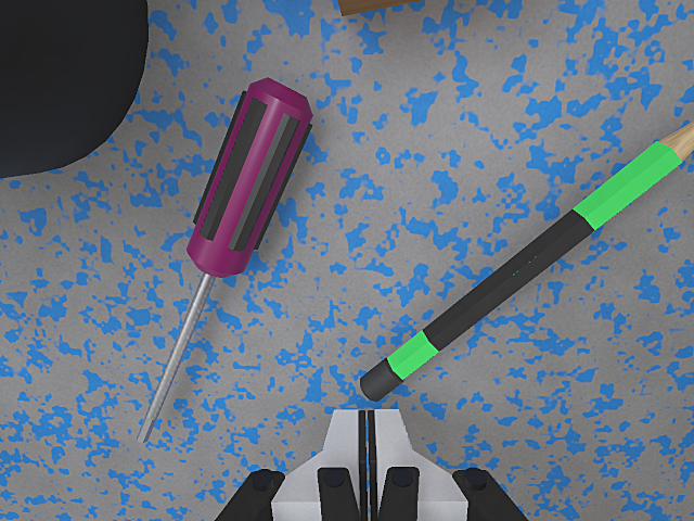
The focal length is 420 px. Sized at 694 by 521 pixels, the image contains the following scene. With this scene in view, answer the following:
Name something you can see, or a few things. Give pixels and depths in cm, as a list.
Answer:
- screwdriver (239, 202): 9.8 cm
- pencil (531, 261): 10.6 cm

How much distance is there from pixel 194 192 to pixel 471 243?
0.248 feet

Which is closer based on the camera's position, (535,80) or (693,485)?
(535,80)

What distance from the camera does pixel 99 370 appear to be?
0.13m

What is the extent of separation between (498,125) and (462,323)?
0.05m

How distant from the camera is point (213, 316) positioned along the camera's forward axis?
12.5 cm

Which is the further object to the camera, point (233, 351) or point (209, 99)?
point (233, 351)

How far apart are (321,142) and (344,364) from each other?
0.211ft

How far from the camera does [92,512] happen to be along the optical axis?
15.1 cm

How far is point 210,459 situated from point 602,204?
0.14 metres

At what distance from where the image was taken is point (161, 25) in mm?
102

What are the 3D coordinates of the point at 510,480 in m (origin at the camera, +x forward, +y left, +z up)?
(0.137, -0.053, -0.071)

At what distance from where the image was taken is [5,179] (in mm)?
116

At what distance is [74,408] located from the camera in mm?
138

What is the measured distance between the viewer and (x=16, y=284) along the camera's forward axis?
125mm

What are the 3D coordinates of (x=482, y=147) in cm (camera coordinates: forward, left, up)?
(10.6, -3.4, 2.8)

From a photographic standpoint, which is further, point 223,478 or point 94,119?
point 223,478

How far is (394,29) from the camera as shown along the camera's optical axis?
10.0 centimetres
